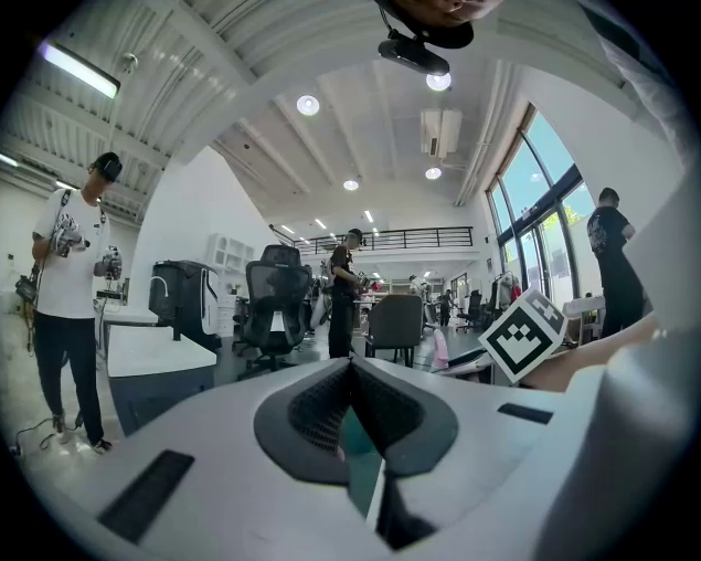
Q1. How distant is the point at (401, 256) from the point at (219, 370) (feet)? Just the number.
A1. 18.8

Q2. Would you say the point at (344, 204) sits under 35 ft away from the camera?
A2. yes

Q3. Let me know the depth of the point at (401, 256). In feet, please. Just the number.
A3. 18.9

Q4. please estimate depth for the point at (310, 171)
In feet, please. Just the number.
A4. 20.1

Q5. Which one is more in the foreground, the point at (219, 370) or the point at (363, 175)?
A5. point at (219, 370)

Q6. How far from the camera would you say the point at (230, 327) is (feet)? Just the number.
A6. 8.4

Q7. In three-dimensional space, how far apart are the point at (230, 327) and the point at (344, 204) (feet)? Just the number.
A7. 20.0

